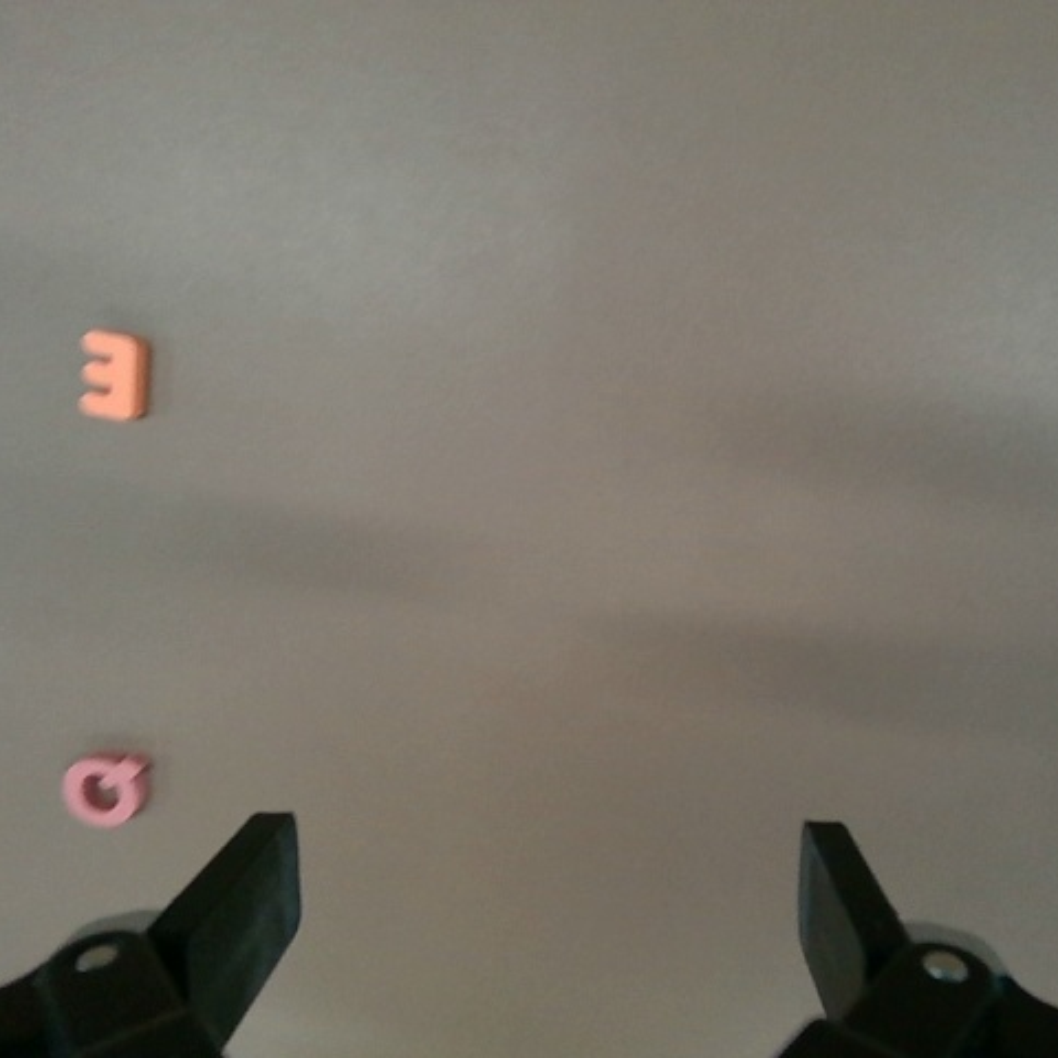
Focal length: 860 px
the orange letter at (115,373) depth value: 323 millimetres.
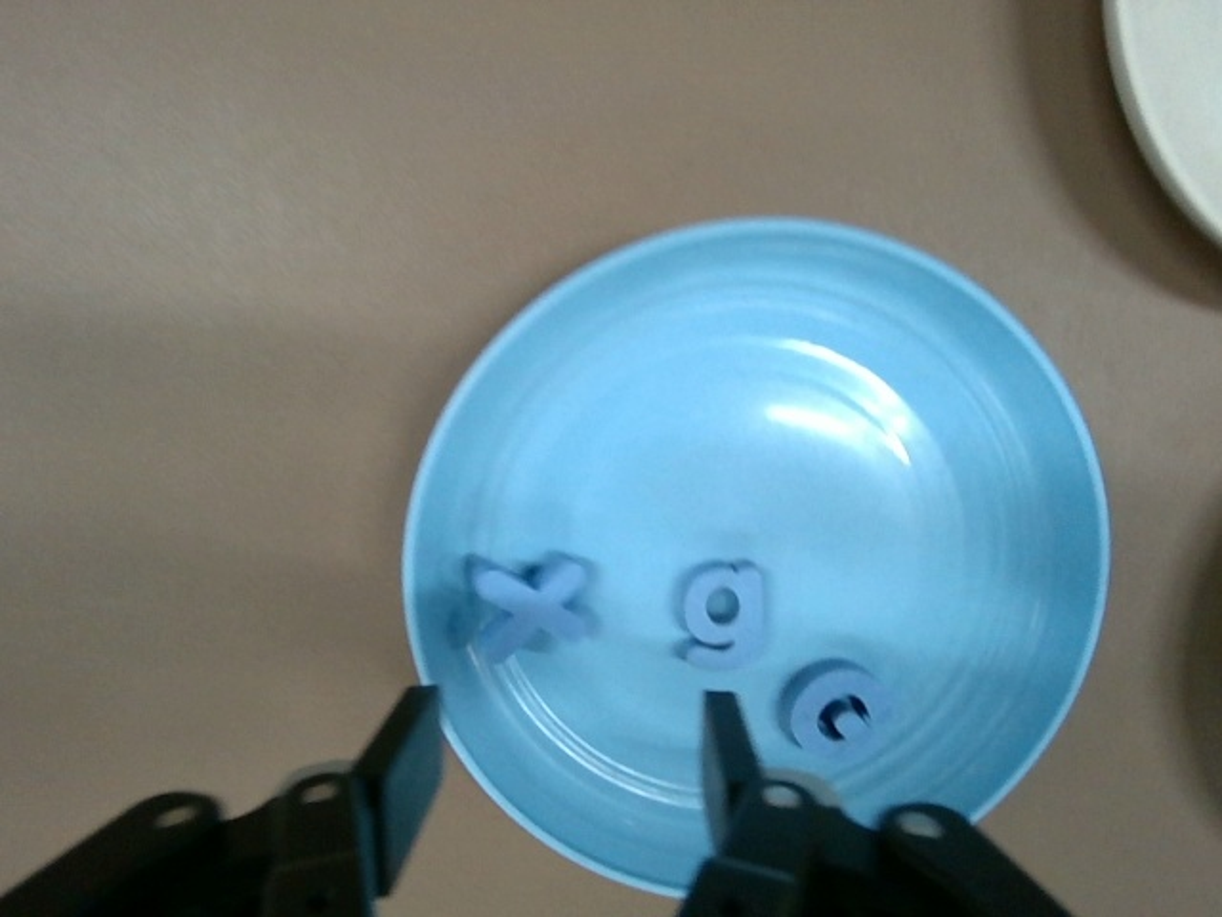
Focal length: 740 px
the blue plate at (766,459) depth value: 222 millimetres.
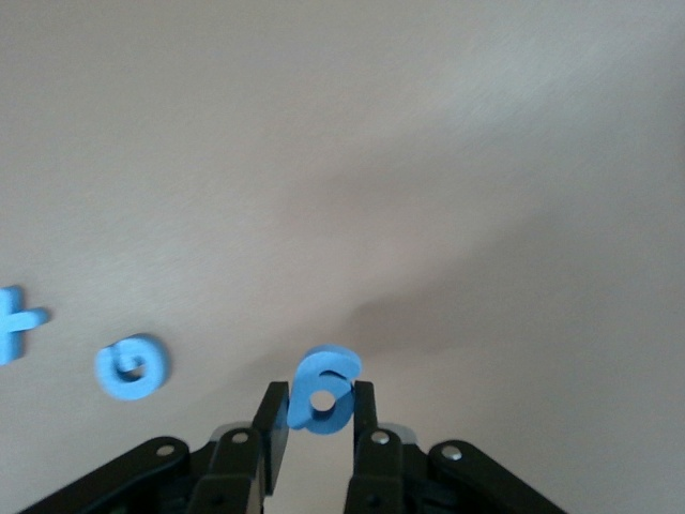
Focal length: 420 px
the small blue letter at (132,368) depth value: 207 millimetres.
